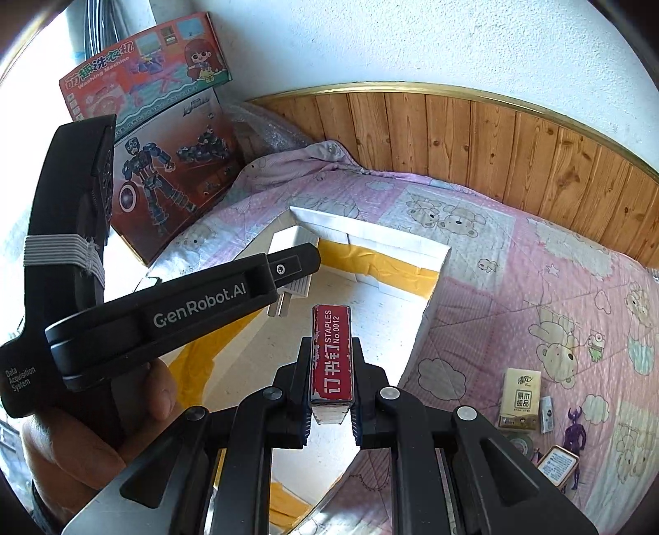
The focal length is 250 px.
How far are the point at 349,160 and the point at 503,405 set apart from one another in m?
0.616

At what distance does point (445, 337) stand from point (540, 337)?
15.0 centimetres

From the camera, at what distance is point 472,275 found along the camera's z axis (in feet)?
1.145

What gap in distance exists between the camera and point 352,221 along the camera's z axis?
0.292 metres

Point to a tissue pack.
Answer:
(519, 397)

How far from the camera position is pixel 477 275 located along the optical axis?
34.8 centimetres

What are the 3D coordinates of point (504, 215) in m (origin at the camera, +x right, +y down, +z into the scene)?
(0.353, -0.127, 0.410)

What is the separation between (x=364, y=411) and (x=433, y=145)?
54.5 cm

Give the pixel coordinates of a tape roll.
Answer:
(521, 445)

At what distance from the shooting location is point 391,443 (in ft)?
0.203

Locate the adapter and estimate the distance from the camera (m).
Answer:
[294, 241], 0.157 m

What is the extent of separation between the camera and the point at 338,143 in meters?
0.584

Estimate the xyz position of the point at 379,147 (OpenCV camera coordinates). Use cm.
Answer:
(12.0, -31.2, 53.6)

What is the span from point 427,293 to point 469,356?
10.0 cm

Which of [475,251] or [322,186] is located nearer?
[475,251]

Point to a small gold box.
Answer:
(556, 463)

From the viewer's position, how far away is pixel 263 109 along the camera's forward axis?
0.585m

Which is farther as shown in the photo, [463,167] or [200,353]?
[463,167]

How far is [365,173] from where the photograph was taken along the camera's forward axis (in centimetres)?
59.9

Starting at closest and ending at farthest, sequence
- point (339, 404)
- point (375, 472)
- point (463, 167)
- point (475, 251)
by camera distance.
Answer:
point (339, 404) < point (375, 472) < point (475, 251) < point (463, 167)

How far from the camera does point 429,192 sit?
0.498m
